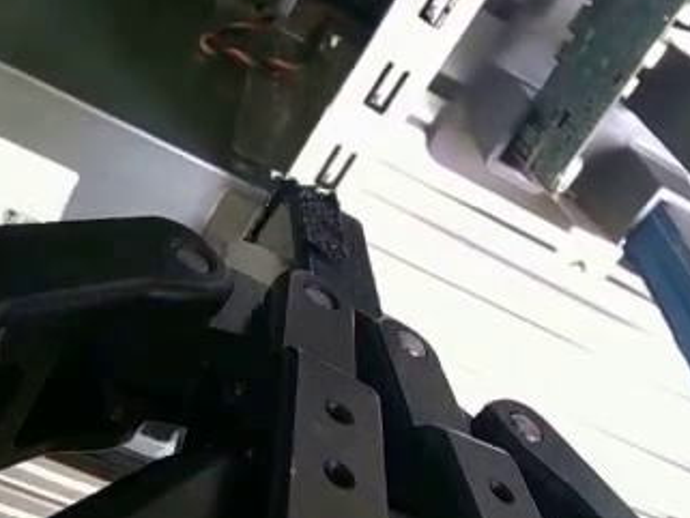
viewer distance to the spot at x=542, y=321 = 17.2 in.
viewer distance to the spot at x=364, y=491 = 3.2 in.
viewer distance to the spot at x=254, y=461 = 3.4 in.
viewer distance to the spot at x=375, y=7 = 7.6 in.
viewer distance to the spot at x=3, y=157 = 8.2 in.
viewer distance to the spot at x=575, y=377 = 18.0 in.
